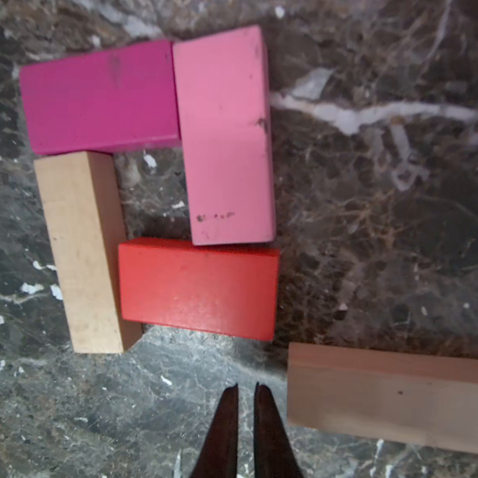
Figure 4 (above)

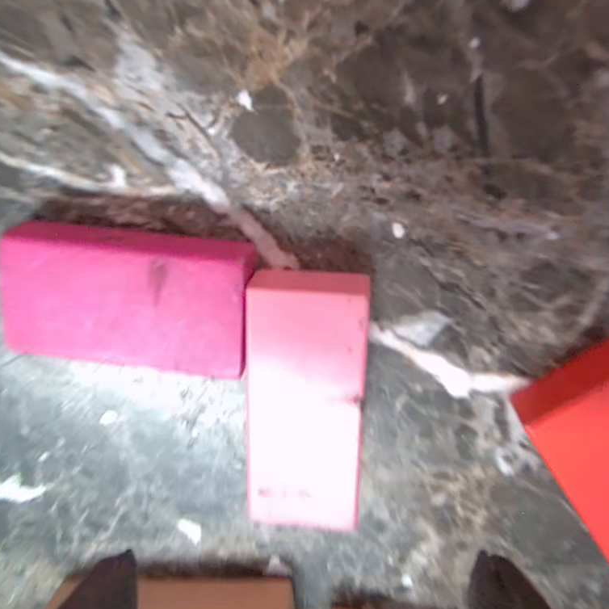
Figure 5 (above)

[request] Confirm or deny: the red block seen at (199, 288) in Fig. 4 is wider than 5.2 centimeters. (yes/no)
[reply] No.
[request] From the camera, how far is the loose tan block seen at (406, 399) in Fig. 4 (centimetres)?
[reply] The camera is 9.1 centimeters from the loose tan block seen at (406, 399) in Fig. 4.
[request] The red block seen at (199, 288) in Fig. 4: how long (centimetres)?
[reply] Maybe 6.0 centimeters.
